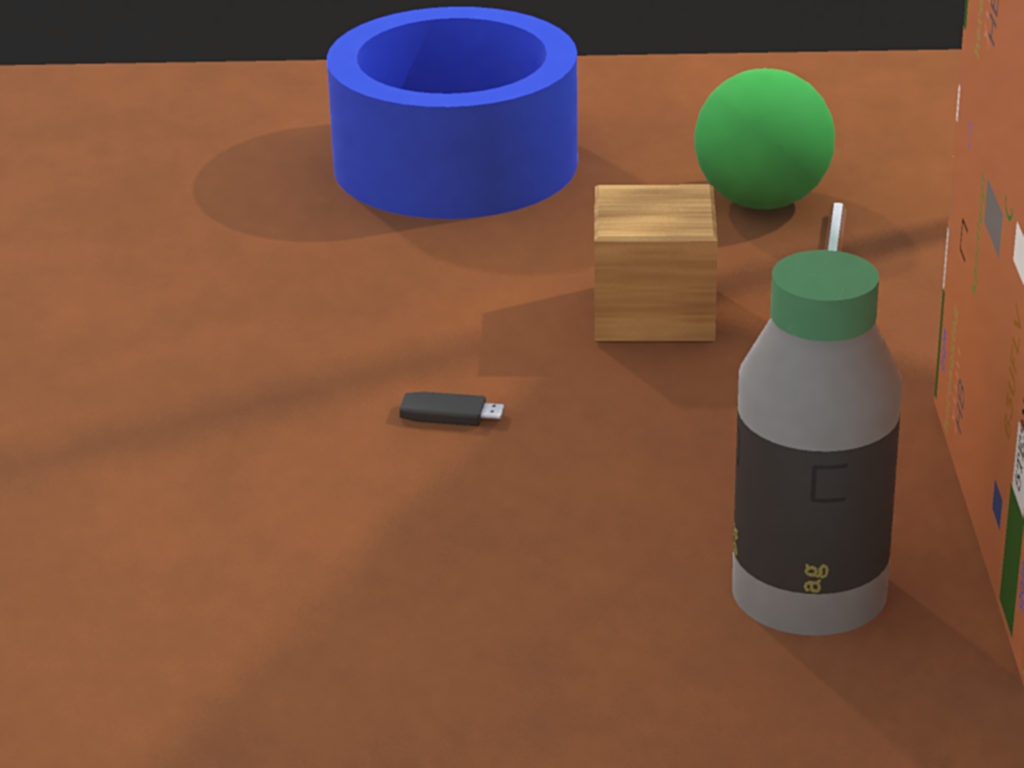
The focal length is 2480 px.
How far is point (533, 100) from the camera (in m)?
0.957
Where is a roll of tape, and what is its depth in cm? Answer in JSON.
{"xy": [458, 132], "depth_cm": 95.1}
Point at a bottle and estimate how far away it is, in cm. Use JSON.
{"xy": [816, 451], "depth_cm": 70.0}
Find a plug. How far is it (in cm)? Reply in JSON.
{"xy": [449, 408], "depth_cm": 83.7}
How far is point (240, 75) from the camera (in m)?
1.094
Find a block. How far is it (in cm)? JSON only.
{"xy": [655, 263], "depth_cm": 86.6}
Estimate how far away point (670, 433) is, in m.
0.831
